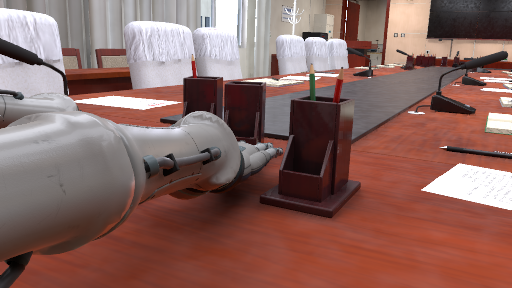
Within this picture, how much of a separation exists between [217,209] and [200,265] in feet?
0.46

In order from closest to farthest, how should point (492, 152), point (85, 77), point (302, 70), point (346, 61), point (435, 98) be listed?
point (492, 152)
point (435, 98)
point (85, 77)
point (302, 70)
point (346, 61)

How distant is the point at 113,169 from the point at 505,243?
439 mm

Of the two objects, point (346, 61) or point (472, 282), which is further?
point (346, 61)

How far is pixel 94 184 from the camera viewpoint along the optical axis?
19.8 cm

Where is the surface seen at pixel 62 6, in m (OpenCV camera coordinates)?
(-1.842, -1.309, 4.187)

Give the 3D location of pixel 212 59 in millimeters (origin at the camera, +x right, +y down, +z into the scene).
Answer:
(-336, -652, 3394)

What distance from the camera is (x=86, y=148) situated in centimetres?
20.0

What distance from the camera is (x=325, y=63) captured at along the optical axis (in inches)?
224.09

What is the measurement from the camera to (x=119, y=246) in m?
0.44

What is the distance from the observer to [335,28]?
10.88 metres

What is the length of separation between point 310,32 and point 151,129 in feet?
32.02

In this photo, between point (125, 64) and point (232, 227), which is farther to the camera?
point (125, 64)

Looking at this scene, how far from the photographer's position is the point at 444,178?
2.307 ft

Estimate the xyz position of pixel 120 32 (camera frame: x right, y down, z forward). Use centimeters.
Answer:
(-145.6, -119.8, 472.6)

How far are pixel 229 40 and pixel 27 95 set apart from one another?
6.274 ft

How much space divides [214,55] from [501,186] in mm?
2917

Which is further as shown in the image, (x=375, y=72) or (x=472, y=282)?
(x=375, y=72)

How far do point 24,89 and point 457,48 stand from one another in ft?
31.48

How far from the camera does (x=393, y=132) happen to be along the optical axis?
1087 millimetres

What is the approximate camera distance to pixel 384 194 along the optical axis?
0.62 m

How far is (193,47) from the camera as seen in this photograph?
10.131 feet

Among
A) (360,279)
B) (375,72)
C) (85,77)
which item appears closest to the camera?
(360,279)
